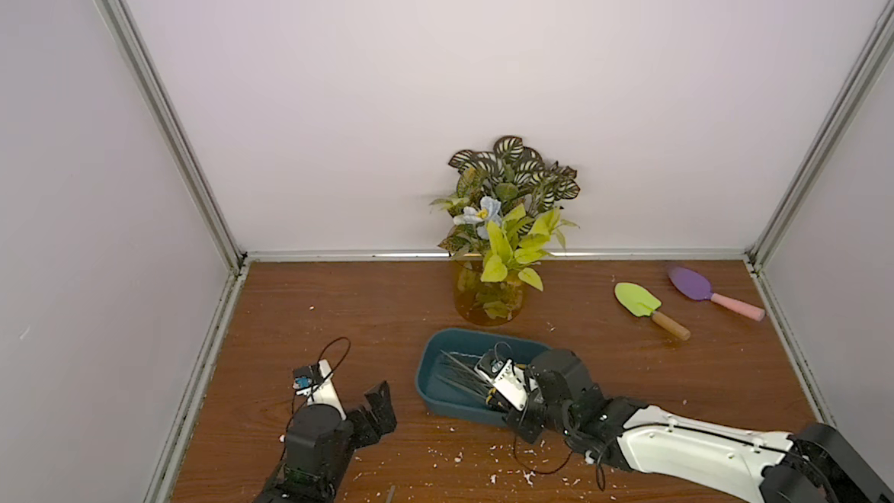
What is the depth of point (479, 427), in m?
0.97
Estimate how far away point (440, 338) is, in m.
1.02
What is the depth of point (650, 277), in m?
1.20
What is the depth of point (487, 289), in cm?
111.2
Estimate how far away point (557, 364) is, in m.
0.69
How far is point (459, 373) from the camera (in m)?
1.04
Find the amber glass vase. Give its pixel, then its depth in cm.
(488, 305), 112.2 cm
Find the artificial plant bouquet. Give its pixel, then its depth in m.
(506, 213), 0.987 m
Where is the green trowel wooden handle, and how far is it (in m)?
(638, 299), 1.161 m
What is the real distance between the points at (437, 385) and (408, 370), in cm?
8.1
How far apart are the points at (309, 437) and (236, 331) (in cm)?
56.3
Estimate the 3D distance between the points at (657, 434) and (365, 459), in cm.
52.1
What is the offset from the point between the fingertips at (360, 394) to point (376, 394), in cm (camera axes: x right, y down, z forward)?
4.0, -1.4, -8.8
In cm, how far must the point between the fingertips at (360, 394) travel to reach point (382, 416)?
10.1
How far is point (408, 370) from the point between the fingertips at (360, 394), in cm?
11.7
